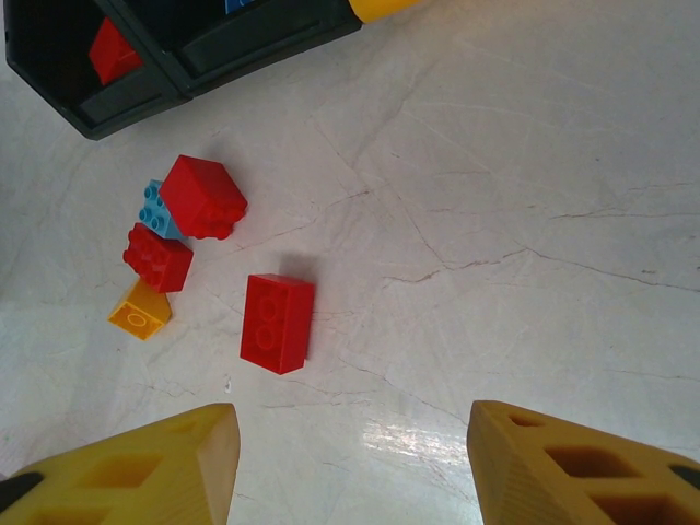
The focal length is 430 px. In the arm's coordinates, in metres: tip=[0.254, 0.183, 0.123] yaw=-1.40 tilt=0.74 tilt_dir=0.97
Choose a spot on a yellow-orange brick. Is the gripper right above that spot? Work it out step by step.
Yellow-orange brick: at (138, 312)
Going straight down, the gripper lands at: (493, 349)
Error right in the image ≈ -0.242 m
Error up in the image ≈ 0.010 m
Image right, in the arm's axes = (cos(yaw), sin(yaw)) = (cos(-1.40), sin(-1.40)) = (0.170, -0.985)
Image up, in the arm's axes = (-sin(yaw), cos(yaw)) = (0.985, 0.170)
Move = error right · image right + error up · image up = -0.242 · (0.170, -0.985) + 0.010 · (0.985, 0.170) = (-0.031, 0.240) m
New position = tip + move = (0.254, 0.183) + (-0.031, 0.240) = (0.223, 0.423) m
Distance to move = √((-0.031)² + 0.240²) = 0.242 m
Lined up (within 0.02 m)? 0.242 ≥ 0.02, so no
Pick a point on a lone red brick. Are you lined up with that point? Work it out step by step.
Lone red brick: at (276, 322)
Going straight down, the gripper lands at: (493, 349)
Error right in the image ≈ -0.107 m
Error up in the image ≈ 0.009 m
Image right, in the arm's axes = (cos(yaw), sin(yaw)) = (cos(-1.40), sin(-1.40)) = (0.170, -0.985)
Image up, in the arm's axes = (-sin(yaw), cos(yaw)) = (0.985, 0.170)
Move = error right · image right + error up · image up = -0.107 · (0.170, -0.985) + 0.009 · (0.985, 0.170) = (-0.009, 0.107) m
New position = tip + move = (0.254, 0.183) + (-0.009, 0.107) = (0.245, 0.290) m
Distance to move = √((-0.009)² + 0.107²) = 0.107 m
Lined up (within 0.02 m)? 0.107 ≥ 0.02, so no
